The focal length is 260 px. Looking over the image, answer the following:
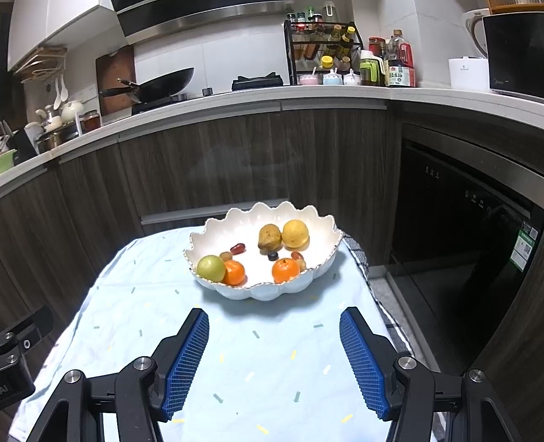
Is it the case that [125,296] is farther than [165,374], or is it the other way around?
[125,296]

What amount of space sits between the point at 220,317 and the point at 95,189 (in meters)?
0.840

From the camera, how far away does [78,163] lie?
802mm

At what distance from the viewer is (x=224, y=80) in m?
1.188

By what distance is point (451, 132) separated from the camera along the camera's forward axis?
1.589 ft

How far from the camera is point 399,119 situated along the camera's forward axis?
0.740m

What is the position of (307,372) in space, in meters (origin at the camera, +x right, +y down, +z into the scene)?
(0.044, 0.184, 0.273)

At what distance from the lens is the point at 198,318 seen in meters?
0.103

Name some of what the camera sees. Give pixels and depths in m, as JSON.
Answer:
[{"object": "white scalloped bowl", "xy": [206, 233], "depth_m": 0.520}, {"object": "green apple", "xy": [211, 266], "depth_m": 0.392}, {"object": "yellow lemon", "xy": [294, 233], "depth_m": 0.495}, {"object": "black oven", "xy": [471, 215], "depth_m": 0.455}, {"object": "brownish pear", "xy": [268, 237], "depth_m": 0.509}, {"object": "light blue cloth", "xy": [254, 373], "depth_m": 0.281}]

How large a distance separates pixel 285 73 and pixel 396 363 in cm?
137.9

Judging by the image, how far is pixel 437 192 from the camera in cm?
59.7

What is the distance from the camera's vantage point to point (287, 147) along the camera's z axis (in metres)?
0.820

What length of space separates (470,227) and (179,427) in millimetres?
657

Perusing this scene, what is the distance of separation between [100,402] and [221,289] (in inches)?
11.99

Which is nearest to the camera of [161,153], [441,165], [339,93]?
[441,165]

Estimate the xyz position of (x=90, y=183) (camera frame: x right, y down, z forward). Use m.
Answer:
(-0.728, -0.166, 0.844)

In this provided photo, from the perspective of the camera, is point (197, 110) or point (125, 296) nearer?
point (125, 296)

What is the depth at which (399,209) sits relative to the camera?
2.795ft
